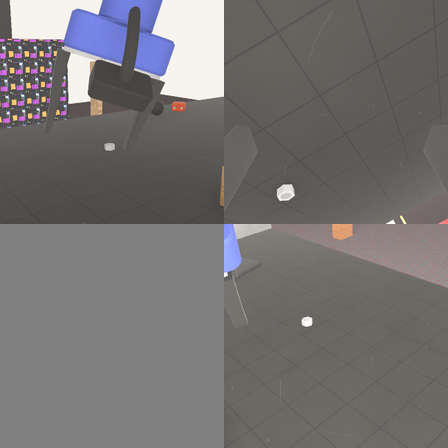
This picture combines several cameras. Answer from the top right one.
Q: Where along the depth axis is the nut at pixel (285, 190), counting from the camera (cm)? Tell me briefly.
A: The depth of the nut at pixel (285, 190) is 18.1 centimeters.
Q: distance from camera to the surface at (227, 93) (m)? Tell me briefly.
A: Seen from the camera, the surface at (227, 93) lies at a depth of 0.118 meters.
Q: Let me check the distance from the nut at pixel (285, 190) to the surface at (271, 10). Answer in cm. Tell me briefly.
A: The Euclidean distance from the nut at pixel (285, 190) to the surface at (271, 10) measures 16.3 centimeters.
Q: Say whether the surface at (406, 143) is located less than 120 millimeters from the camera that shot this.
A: no
